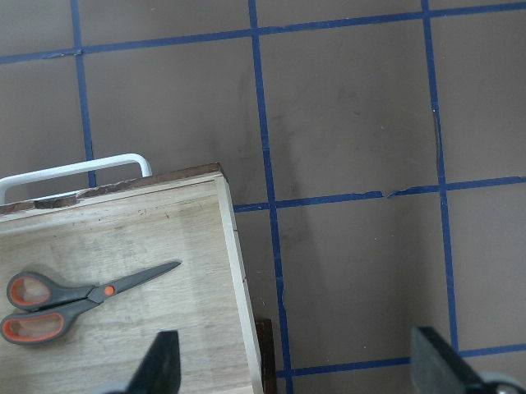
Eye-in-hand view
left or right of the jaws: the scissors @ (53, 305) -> left
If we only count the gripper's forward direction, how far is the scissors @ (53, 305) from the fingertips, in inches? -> approx. 9.5 inches
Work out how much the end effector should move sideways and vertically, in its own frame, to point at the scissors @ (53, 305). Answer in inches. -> left: 9.4 inches / down: 3.2 inches
